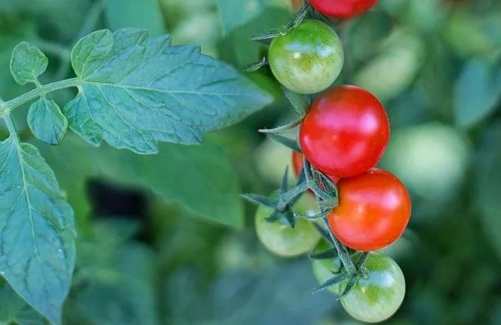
- what depth is the large serrated leaf located at x=153, y=92 at
Measure in mm. Format: JSON
- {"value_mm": 290}
- what depth is the green stem located at x=341, y=251 at
Measure in mm. Format: JSON
- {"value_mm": 279}
- what depth is the cherry tomato located at x=345, y=132 at
Measure in mm. Format: JSON
- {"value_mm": 275}
- what depth is the point at x=199, y=78 at
Measure in mm. Format: JSON
- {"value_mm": 292}
